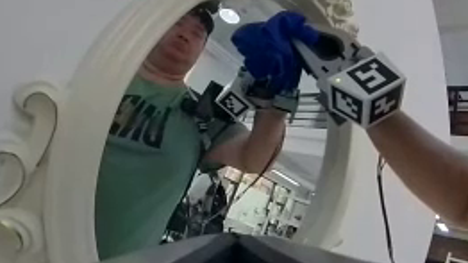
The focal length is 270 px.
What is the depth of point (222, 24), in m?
0.401
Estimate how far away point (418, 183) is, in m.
0.394
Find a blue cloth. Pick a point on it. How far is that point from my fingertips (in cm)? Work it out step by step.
Where the fingertips would meet: at (251, 226), depth ≈ 11.0 cm
Blue cloth: at (265, 43), depth ≈ 41.3 cm
Forward = object depth − fingertip depth = 41.3 − 11.0 = 30.3 cm
Right of the fingertips ≈ 4.2 cm
Down from the fingertips ≈ -14.5 cm
Distance = √(forward² + right² + down²) = √(30.3² + 4.2² + (-14.5)²) = 33.9 cm
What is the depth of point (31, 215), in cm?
21.1
